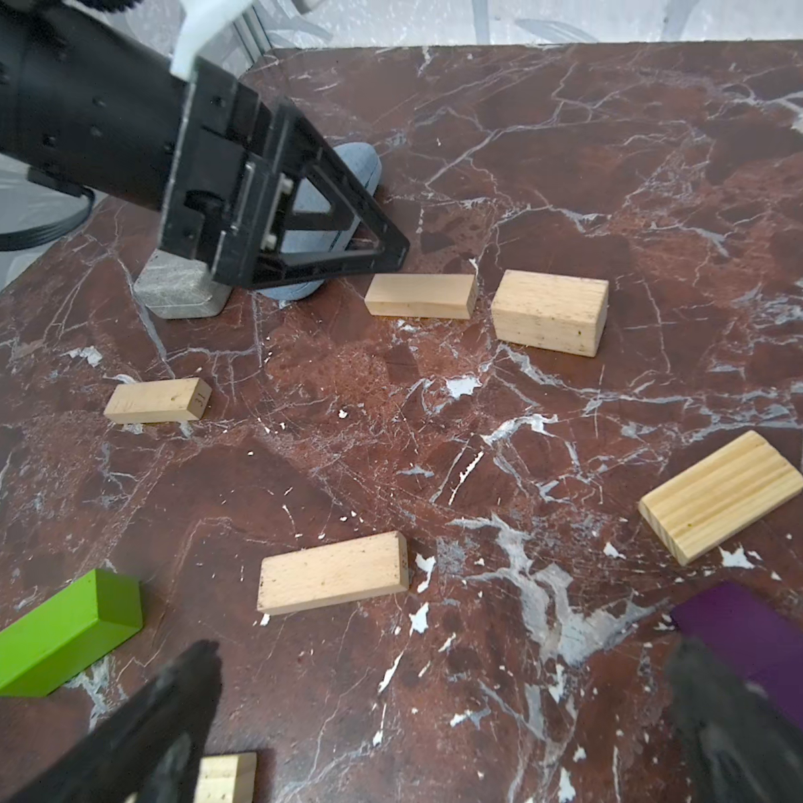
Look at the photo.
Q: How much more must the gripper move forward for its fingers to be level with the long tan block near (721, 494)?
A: 0.09m
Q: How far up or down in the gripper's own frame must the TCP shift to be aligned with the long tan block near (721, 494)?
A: Down by 0.03m
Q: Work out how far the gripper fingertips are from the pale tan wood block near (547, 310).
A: 0.19m
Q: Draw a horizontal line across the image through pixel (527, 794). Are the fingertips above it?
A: Yes
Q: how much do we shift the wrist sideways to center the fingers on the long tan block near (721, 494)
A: Right by 0.12m
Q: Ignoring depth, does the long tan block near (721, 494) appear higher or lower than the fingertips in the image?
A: Higher
